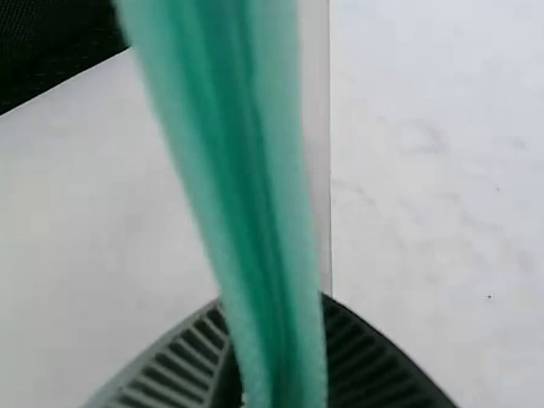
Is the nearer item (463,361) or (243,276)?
(243,276)

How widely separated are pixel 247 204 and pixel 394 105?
0.25 meters

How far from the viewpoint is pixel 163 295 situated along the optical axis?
0.30m

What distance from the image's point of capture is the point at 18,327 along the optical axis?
32.3 cm

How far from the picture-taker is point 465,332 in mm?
232

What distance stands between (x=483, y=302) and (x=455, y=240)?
3.5 cm

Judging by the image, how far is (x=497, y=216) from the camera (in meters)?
0.26

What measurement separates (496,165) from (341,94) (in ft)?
0.38

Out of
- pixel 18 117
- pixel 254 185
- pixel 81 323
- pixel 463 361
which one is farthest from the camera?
pixel 18 117

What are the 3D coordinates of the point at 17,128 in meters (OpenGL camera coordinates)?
(-0.209, 0.063, -0.461)

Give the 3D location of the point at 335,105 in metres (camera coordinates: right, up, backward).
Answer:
(0.041, 0.064, -0.347)

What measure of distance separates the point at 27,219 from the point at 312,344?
331 mm

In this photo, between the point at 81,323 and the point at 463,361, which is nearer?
the point at 463,361

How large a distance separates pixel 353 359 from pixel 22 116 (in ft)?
1.46

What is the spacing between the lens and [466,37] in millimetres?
343

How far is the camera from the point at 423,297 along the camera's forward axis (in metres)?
0.25

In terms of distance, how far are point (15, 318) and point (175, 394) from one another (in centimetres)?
27.3

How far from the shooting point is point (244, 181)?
102 millimetres

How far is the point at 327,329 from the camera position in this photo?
0.11 meters

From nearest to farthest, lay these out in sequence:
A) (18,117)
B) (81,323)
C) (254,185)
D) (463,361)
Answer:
(254,185), (463,361), (81,323), (18,117)

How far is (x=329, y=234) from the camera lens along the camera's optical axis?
0.29 m

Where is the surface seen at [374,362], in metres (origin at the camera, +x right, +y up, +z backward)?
(0.019, -0.030, -0.101)
